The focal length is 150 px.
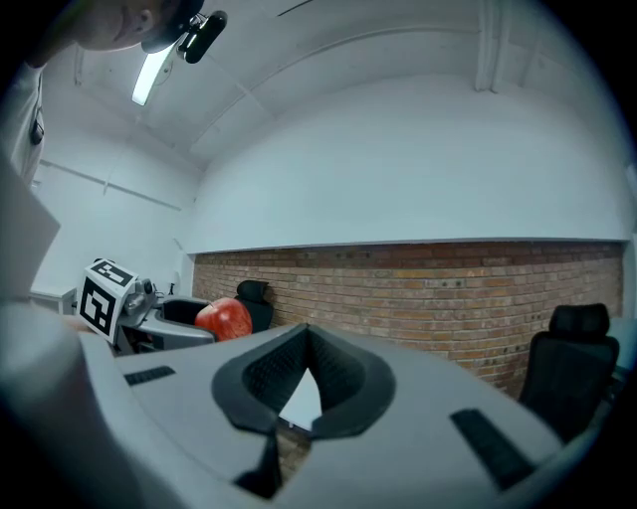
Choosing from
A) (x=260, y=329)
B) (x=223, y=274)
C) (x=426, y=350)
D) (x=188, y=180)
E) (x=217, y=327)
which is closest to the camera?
(x=217, y=327)

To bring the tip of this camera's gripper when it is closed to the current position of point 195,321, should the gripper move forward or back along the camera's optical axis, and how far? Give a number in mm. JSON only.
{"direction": "forward", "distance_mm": 56}

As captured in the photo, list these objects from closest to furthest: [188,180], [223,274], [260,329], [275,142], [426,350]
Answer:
[426,350]
[260,329]
[275,142]
[223,274]
[188,180]

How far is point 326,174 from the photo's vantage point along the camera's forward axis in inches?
37.22

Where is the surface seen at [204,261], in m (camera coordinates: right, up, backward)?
(-1.463, -0.115, -1.728)

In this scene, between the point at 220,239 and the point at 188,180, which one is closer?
the point at 220,239

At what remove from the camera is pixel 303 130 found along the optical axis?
1138 mm

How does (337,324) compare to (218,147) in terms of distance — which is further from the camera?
(218,147)

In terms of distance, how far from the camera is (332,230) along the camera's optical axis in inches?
34.05

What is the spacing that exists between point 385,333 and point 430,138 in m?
1.240

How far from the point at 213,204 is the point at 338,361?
6.803ft

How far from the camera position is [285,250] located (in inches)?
46.00

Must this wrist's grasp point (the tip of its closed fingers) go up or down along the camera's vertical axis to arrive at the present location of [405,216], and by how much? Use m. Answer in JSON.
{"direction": "up", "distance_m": 0.245}

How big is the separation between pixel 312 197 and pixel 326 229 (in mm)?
259

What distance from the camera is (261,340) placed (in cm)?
8.0

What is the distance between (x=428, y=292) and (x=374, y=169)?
0.781 meters

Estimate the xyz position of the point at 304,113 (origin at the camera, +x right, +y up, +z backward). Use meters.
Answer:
(-0.115, 1.401, -1.189)

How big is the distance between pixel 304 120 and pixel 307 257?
4.287ft

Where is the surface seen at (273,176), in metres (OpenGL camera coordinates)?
(-0.359, 0.652, -1.173)

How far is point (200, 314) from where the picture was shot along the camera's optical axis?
0.168 metres

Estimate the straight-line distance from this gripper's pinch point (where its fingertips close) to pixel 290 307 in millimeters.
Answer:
1031

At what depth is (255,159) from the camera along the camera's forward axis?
1361mm

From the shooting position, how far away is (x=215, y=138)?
161.3 centimetres

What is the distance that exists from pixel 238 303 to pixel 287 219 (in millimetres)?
884

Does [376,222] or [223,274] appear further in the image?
[223,274]

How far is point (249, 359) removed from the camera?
5.7 cm

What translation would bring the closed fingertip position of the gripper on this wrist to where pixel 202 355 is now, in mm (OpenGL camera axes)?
(-43, 8, 57)
